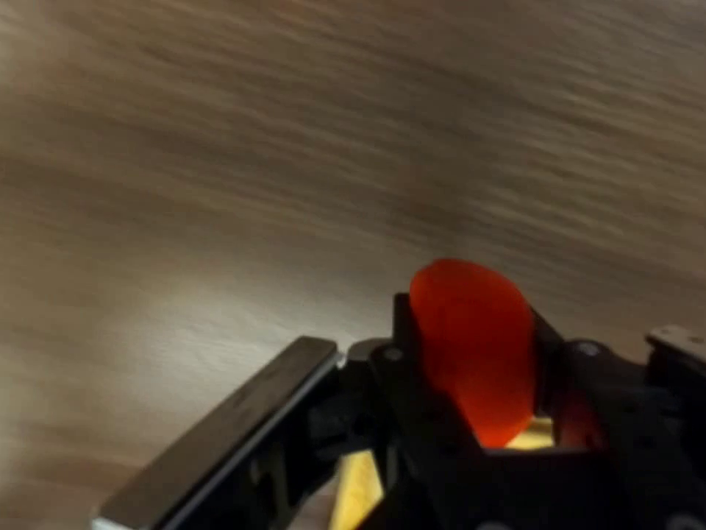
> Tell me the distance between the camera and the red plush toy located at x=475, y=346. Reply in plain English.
Somewhere near 13.6 cm.
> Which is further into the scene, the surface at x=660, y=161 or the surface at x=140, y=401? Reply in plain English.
The surface at x=140, y=401 is farther.
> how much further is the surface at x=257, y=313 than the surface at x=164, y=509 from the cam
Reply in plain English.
My estimate is 13.8 cm.
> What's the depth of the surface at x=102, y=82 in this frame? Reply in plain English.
About 17.2 cm.
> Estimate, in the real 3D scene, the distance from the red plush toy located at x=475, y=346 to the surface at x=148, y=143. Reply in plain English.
Somewhere around 12.4 cm.
